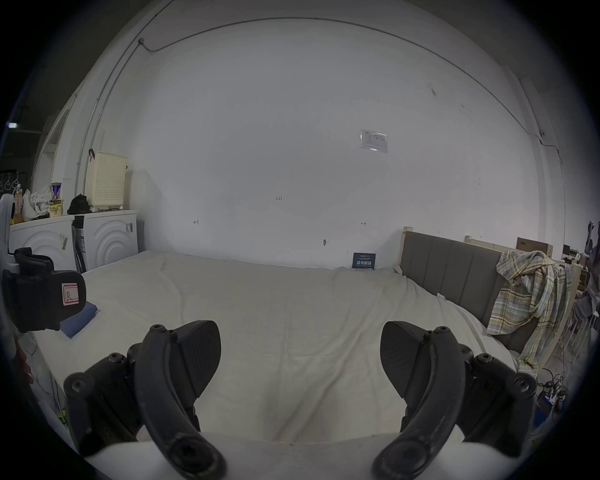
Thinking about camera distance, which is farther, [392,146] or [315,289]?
[392,146]

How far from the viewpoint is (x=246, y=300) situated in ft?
2.19

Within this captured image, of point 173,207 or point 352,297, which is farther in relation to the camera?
point 173,207

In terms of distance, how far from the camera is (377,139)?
3.707ft

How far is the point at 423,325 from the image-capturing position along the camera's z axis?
1.592ft

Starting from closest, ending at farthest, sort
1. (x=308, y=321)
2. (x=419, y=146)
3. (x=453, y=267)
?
(x=308, y=321)
(x=453, y=267)
(x=419, y=146)

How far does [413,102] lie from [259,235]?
1780mm

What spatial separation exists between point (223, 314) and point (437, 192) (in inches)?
66.76

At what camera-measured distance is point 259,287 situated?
31.48 inches

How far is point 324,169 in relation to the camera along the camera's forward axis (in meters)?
1.17

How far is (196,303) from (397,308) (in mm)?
795

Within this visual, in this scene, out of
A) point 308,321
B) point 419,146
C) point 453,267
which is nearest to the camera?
point 308,321

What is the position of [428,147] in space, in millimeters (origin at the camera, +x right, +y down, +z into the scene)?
(1100, -786, 1117)

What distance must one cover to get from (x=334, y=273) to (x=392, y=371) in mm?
1031

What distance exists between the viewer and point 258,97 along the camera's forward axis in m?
1.08

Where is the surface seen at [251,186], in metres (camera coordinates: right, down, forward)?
(-0.341, -0.381, 1.191)

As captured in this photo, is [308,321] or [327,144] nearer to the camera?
[308,321]

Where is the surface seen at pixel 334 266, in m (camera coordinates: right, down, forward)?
(0.250, 0.187, 1.262)

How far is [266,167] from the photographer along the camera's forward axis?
117.3 cm

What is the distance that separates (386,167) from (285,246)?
957 millimetres

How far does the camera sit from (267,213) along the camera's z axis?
3.991 feet

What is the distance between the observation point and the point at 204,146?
1.14 meters

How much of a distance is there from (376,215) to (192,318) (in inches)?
49.28
